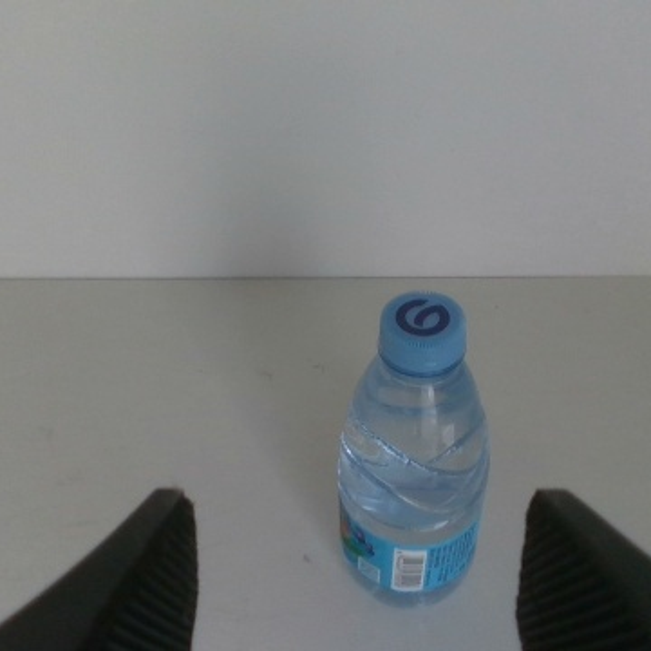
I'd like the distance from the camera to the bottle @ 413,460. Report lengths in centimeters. That's 33.1cm.
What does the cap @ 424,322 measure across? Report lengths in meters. Just about 0.031m.
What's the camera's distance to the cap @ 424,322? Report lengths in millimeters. The depth is 307mm.
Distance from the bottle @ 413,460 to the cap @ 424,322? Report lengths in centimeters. It comes to 6.1cm.
